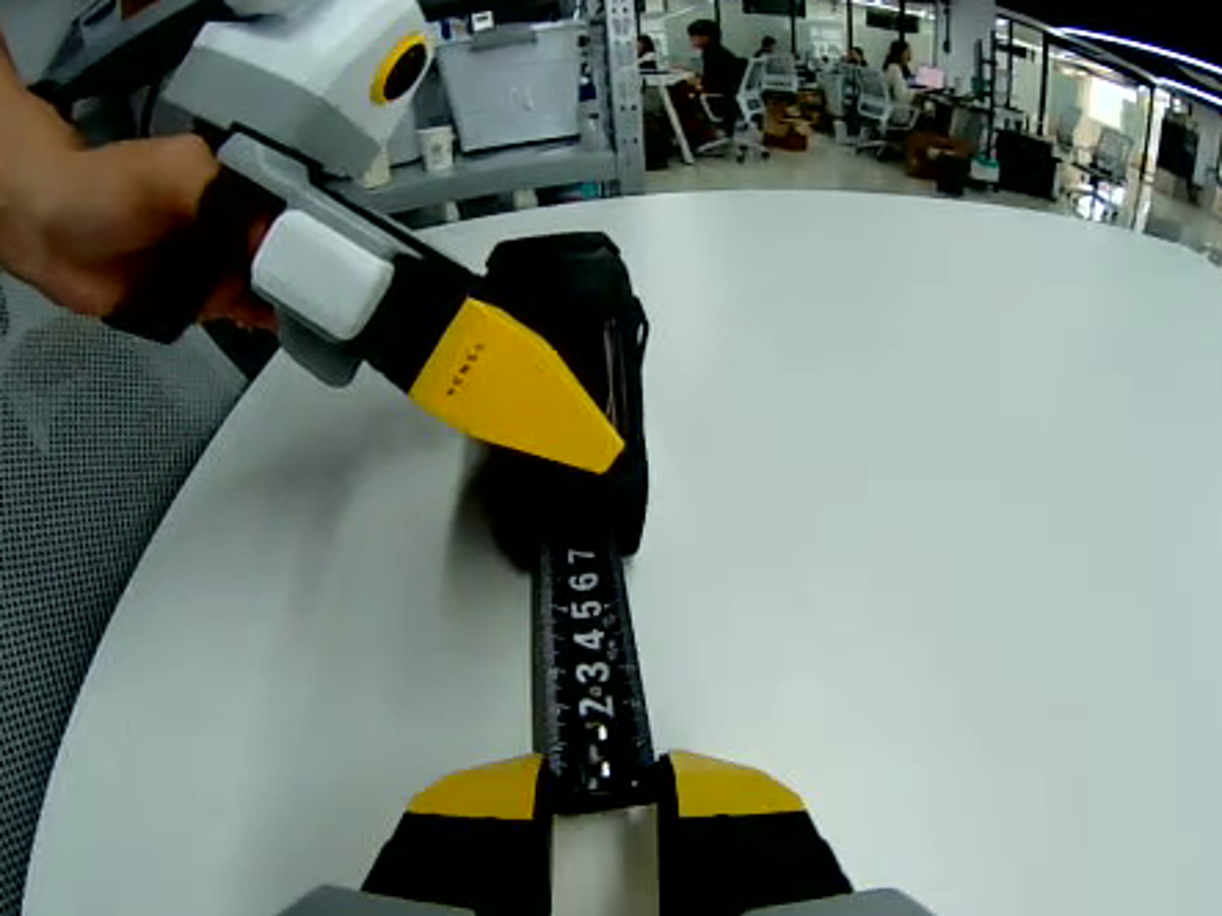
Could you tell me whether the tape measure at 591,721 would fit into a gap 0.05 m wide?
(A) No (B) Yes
B
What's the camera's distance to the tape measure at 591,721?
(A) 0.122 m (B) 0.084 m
A
